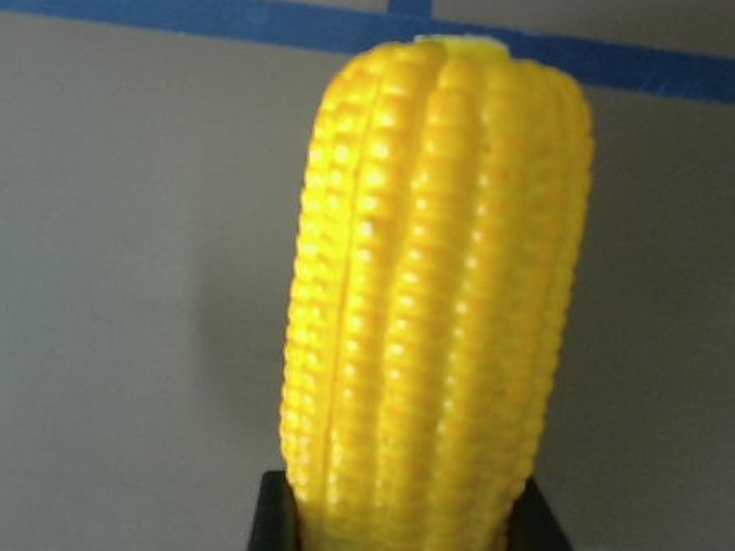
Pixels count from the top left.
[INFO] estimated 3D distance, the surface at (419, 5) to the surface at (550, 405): 94 millimeters
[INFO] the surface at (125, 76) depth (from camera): 159 millimeters
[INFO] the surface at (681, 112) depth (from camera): 165 millimeters
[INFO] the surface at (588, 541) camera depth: 185 millimeters
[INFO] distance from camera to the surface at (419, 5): 159 millimeters
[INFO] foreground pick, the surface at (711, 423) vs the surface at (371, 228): the surface at (371, 228)
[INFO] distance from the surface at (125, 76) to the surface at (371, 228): 73 millimeters
